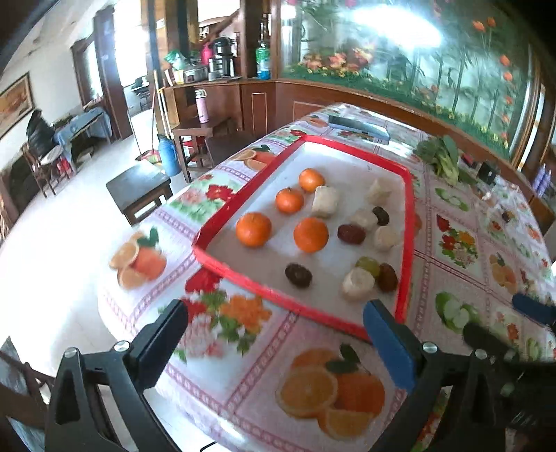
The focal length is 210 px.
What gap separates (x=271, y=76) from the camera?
1.145 meters

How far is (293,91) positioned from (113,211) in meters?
1.632

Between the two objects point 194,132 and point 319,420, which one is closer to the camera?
point 319,420

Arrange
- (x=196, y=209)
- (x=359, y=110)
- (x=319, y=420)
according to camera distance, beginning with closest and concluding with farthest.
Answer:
(x=319, y=420), (x=196, y=209), (x=359, y=110)

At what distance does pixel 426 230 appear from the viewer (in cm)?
24.8

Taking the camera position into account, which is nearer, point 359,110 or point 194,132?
point 359,110

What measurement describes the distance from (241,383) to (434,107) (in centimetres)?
151.8

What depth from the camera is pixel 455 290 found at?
0.612 feet

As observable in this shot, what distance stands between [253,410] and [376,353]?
11.2 centimetres

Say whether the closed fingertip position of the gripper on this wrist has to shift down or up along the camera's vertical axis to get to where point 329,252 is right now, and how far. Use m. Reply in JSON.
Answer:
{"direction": "up", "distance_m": 0.021}

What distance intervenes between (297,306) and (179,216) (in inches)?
7.02

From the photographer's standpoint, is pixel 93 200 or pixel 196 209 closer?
pixel 196 209

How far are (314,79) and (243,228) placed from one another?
138.1cm

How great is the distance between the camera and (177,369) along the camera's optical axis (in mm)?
138

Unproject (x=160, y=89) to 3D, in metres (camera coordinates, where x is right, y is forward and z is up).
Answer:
(-1.030, 1.352, 1.338)

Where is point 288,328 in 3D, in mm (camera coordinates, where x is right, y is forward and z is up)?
(12, 170, -75)

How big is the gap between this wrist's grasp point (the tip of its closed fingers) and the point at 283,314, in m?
0.059

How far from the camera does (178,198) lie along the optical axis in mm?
263

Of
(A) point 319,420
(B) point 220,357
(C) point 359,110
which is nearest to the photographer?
(A) point 319,420

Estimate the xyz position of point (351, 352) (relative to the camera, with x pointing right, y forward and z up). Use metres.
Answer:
(0.065, 0.155, -0.096)

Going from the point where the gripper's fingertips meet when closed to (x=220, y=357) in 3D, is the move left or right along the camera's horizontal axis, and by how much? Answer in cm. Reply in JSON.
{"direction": "left", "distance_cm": 4.3}

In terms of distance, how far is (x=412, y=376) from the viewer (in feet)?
0.173

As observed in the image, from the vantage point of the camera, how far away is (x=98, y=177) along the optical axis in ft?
5.775

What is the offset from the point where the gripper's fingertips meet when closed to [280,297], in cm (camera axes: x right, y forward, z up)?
(0.4, 3.0, -1.0)

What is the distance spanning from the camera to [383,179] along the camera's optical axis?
25.4cm

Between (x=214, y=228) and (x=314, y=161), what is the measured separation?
21.5cm

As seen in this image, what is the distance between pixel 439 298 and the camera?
0.598ft
